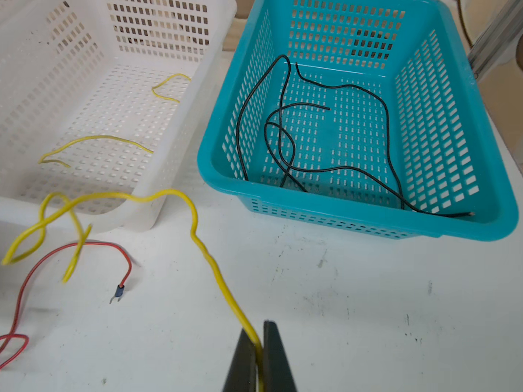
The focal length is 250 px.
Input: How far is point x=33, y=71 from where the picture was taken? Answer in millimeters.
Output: As far as I can tell, point x=33, y=71 is 319 millimetres from the camera.
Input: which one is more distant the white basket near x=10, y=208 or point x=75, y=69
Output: Comparing point x=75, y=69 and the white basket near x=10, y=208, the more distant object is point x=75, y=69.
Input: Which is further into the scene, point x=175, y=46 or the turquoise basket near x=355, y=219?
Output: Between point x=175, y=46 and the turquoise basket near x=355, y=219, the one lying at greater depth is point x=175, y=46.
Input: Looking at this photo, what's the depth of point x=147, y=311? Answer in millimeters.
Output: The camera sees point x=147, y=311 at a depth of 249 millimetres.
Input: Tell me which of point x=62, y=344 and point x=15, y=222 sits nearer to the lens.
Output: For point x=62, y=344 versus point x=15, y=222, closer to the camera is point x=15, y=222.
